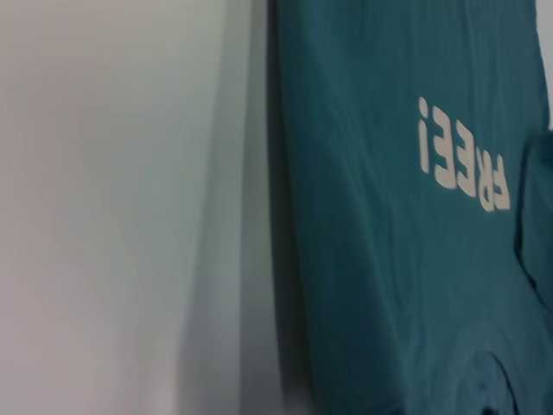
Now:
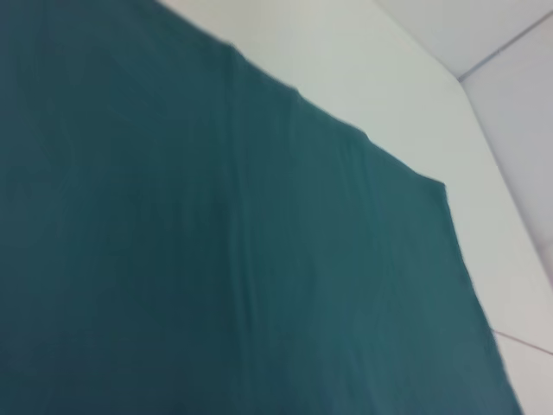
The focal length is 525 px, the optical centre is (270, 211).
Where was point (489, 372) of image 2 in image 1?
[530, 18]
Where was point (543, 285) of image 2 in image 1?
out of view
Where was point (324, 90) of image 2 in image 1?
out of view
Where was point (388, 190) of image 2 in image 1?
out of view
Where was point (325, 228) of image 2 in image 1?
out of view
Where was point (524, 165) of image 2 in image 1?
out of view
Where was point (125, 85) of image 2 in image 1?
out of view
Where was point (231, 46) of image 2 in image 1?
out of view
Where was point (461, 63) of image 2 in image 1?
out of view
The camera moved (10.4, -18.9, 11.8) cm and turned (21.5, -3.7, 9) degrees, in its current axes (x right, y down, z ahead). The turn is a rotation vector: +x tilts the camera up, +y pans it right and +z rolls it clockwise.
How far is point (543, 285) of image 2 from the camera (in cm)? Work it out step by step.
Match in image 1: out of view, so can't triangulate
Estimated depth ≈ 79.1 cm
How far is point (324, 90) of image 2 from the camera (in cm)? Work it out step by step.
Match in image 1: out of view, so can't triangulate
Estimated depth ≈ 58.4 cm
